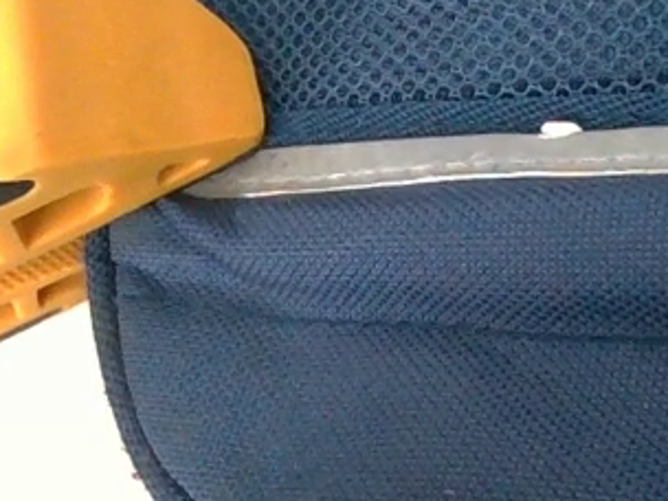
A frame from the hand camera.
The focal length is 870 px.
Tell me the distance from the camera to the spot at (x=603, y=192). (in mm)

90 millimetres

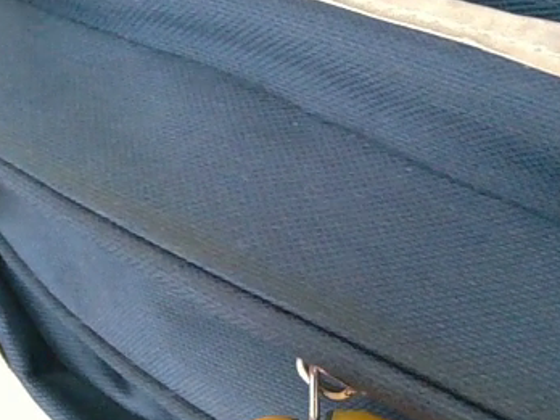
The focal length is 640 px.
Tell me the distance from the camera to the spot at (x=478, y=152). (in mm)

90 millimetres

